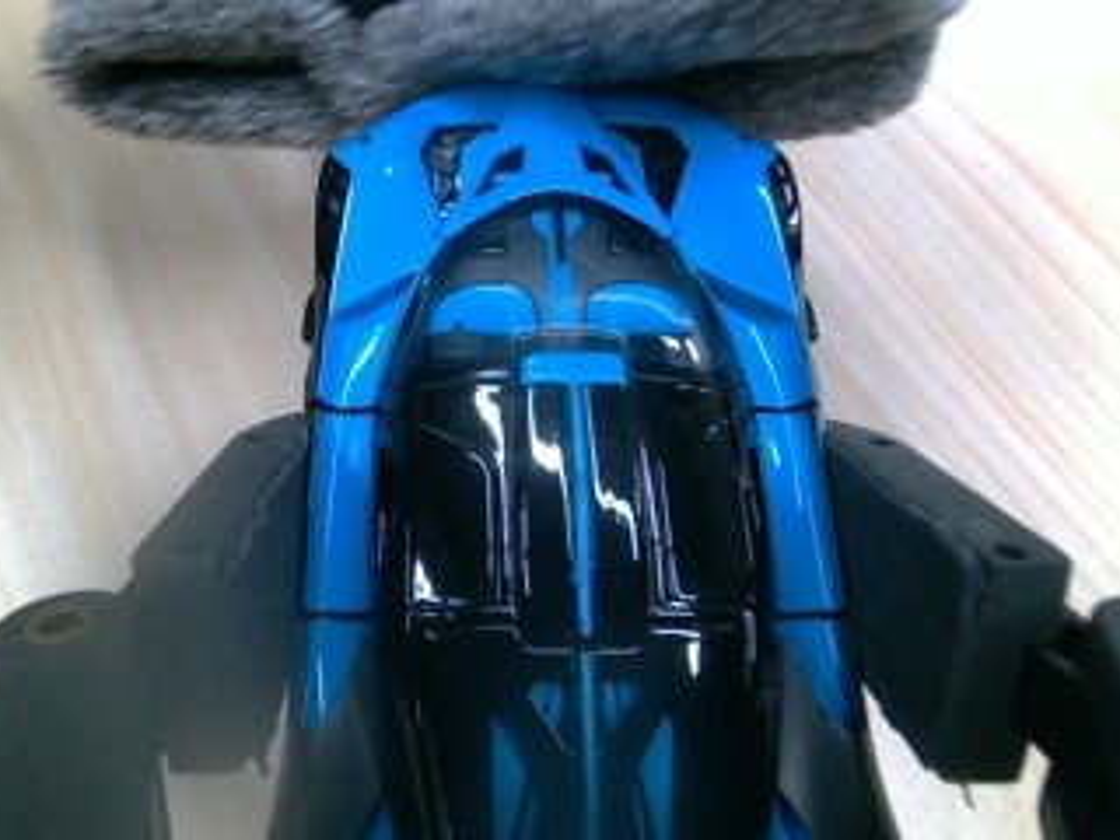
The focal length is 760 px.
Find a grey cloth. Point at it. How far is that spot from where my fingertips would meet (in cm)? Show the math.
Where the fingertips would meet: pixel (548, 463), depth ≈ 11.2 cm
Grey cloth: pixel (218, 71), depth ≈ 12.3 cm
Ahead = object depth − fingertip depth = 12.3 − 11.2 = 1.1 cm
Right of the fingertips ≈ -5.3 cm
Down from the fingertips ≈ -6.3 cm
Total distance = √(ahead² + right² + down²) = √(1.1² + (-5.3)² + (-6.3)²) = 8.3 cm
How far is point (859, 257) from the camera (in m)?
0.188
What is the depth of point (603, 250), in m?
0.088
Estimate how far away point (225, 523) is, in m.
0.067
